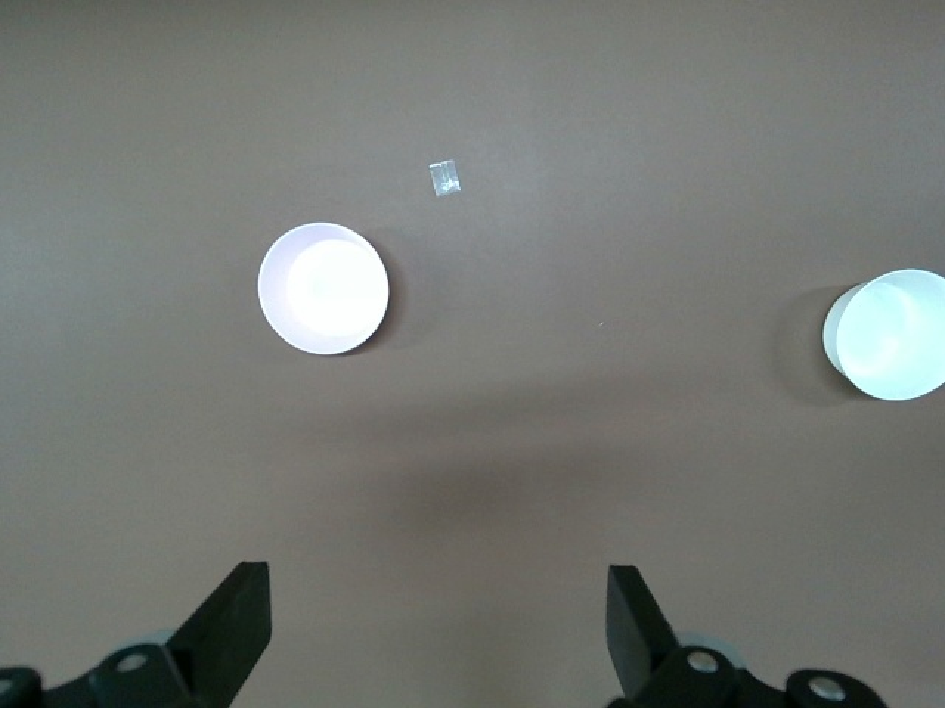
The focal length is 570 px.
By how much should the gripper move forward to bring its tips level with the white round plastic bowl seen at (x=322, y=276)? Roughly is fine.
16 inches.
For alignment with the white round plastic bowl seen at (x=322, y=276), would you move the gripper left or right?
Left.
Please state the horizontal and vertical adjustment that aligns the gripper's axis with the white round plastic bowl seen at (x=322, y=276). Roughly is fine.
6 inches to the left / 4 inches up.
